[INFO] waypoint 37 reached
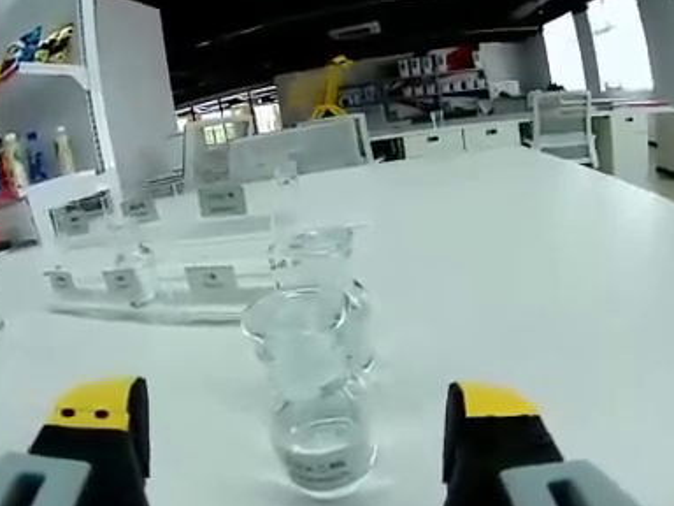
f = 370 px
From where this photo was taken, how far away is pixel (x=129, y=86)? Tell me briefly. The image puts pixel (x=129, y=86) at a depth of 2.715 meters.
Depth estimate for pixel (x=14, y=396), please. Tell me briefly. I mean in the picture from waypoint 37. The camera depth at pixel (x=14, y=396) is 0.202 meters.
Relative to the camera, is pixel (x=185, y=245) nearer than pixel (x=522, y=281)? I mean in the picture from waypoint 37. Nope
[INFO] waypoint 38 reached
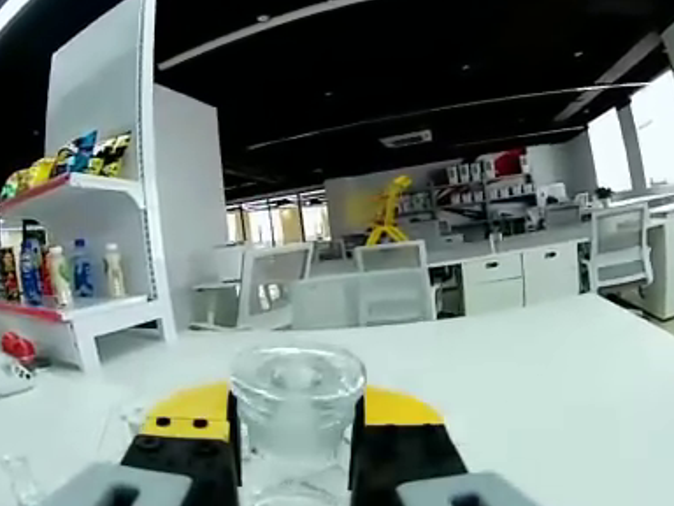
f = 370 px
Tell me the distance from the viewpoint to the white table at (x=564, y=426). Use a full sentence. The distance from the camera to the white table at (x=564, y=426) comes out to 0.395 meters.
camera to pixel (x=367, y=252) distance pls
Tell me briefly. Along the camera's viewing axis, pixel (x=367, y=252) is 2.305 meters out.
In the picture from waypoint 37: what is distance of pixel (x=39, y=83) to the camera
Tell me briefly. The camera sees pixel (x=39, y=83) at a depth of 0.809 meters.
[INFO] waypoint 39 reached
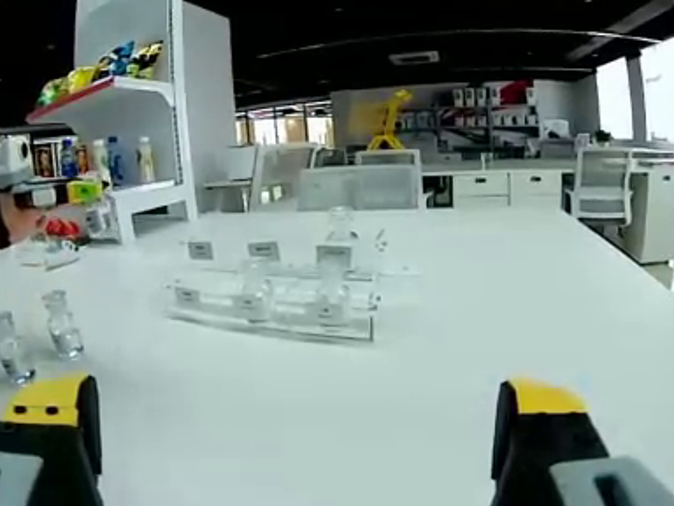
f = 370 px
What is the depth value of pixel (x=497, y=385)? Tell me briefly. The z-distance from the camera to pixel (x=497, y=385) is 0.351 meters.
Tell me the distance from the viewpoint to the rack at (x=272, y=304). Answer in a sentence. By my estimate, the rack at (x=272, y=304) is 0.507 meters from the camera.
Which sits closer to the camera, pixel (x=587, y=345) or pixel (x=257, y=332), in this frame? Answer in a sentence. In this photo, of pixel (x=587, y=345) and pixel (x=257, y=332), the one closer to the camera is pixel (x=587, y=345).
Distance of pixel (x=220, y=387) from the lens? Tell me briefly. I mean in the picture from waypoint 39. Pixel (x=220, y=387) lies at roughly 0.380 meters from the camera.
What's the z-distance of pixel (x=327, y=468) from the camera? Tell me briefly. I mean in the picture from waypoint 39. The image puts pixel (x=327, y=468) at a depth of 0.271 meters.
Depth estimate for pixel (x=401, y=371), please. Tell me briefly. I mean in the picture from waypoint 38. Pixel (x=401, y=371) sits 0.734 meters from the camera.
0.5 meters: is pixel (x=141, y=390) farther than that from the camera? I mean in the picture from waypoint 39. Nope
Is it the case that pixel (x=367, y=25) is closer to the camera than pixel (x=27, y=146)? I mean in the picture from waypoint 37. Nope
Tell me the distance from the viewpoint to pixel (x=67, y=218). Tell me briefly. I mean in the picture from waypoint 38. In camera coordinates, pixel (x=67, y=218) has a depth of 1.138 meters.
